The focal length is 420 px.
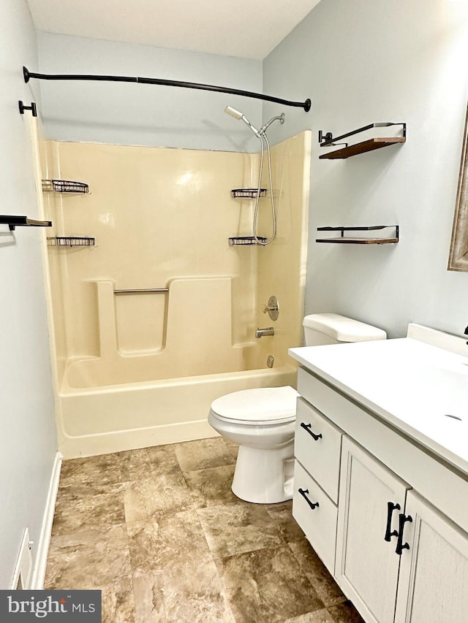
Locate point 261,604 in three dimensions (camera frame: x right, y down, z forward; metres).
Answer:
(0.09, 1.00, 1.45)

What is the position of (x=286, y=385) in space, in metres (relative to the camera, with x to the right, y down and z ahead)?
(0.33, 0.46, 2.63)

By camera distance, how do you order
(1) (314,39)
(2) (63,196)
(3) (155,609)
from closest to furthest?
(3) (155,609)
(1) (314,39)
(2) (63,196)

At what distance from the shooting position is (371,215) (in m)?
1.92

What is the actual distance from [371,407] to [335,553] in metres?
0.58

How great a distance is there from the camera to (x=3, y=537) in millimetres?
1077

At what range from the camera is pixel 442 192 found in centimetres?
152

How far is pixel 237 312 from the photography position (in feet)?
10.7

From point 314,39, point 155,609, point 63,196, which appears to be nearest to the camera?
point 155,609

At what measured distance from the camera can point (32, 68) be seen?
7.52 ft

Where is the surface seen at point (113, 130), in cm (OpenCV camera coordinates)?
(-80, -120, 280)

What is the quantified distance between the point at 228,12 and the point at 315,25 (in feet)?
1.60

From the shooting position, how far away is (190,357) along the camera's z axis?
3078 mm

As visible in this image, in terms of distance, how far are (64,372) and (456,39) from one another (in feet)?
8.40

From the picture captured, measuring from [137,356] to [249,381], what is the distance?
0.89 meters

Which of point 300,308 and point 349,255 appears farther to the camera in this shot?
point 300,308

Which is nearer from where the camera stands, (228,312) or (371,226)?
(371,226)

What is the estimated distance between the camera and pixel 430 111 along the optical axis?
1.54m

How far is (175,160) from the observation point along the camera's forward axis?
2941mm

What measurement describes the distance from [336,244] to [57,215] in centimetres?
180

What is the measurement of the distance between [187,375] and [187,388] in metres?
0.59

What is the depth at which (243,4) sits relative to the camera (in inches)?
88.7

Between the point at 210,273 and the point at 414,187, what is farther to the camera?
the point at 210,273
